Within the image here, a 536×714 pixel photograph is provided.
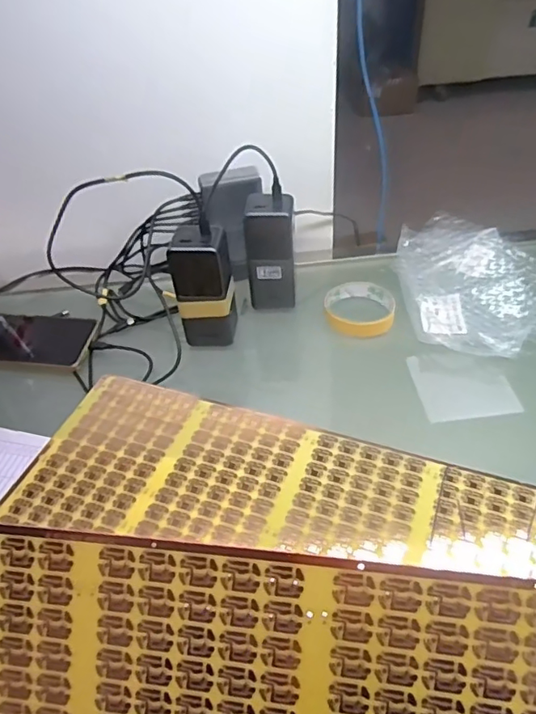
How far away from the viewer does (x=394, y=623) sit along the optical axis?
9.16 inches

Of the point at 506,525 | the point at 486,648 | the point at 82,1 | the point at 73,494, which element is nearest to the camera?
the point at 486,648

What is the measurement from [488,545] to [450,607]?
21.3 cm

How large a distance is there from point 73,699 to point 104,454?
0.251m

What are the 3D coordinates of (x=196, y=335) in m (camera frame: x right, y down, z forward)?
(-0.079, -0.023, 0.599)

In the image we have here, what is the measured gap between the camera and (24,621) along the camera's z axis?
270 millimetres

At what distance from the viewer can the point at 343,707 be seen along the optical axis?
0.778 ft

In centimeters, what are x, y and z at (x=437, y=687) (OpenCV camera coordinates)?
(7.6, 14.7, 22.7)

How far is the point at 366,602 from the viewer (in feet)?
0.772

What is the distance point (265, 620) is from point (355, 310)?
470mm

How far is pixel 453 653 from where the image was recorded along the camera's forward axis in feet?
0.741

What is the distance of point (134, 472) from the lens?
1.584ft

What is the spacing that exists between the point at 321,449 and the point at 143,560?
25.5 centimetres

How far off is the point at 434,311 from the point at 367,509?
27.6cm

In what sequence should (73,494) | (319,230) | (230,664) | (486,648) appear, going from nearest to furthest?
1. (486,648)
2. (230,664)
3. (73,494)
4. (319,230)

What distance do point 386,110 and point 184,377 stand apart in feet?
7.866

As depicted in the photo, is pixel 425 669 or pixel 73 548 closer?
pixel 425 669

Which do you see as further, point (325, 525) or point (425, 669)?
point (325, 525)

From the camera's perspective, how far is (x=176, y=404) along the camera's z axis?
0.536 m

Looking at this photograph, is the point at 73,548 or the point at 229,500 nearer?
the point at 73,548

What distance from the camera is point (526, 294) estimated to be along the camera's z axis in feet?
1.954

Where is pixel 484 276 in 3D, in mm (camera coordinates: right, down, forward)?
(252, -93, 609)

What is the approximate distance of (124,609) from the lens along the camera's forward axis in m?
0.261
